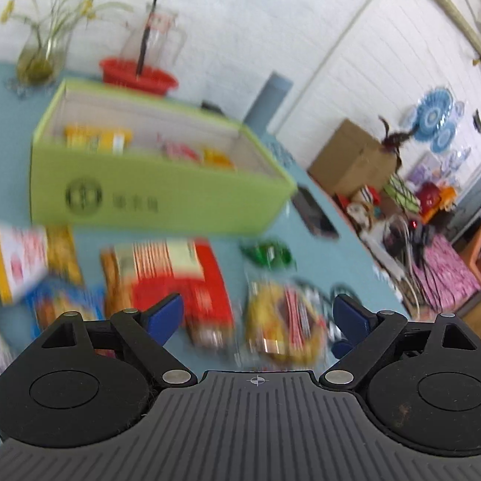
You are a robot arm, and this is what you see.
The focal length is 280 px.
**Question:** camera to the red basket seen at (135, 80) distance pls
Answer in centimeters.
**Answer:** 41.2 cm

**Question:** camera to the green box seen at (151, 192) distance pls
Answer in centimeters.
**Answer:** 23.3 cm

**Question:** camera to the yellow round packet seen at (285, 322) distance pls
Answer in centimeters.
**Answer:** 24.2 cm

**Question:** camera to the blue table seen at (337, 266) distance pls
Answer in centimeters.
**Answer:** 43.2 cm

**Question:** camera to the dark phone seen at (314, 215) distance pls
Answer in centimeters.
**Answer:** 51.0 cm

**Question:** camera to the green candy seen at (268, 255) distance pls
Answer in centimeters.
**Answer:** 31.2 cm

